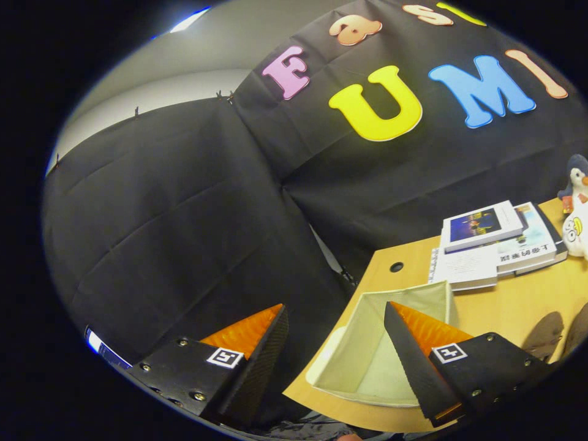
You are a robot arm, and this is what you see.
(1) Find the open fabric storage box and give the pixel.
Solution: <366, 343>
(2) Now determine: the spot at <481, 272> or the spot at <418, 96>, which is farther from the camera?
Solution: the spot at <418, 96>
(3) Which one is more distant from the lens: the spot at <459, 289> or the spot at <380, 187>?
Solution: the spot at <380, 187>
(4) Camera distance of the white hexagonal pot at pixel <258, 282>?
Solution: I can't answer that: there isn't a white hexagonal pot in the photo.
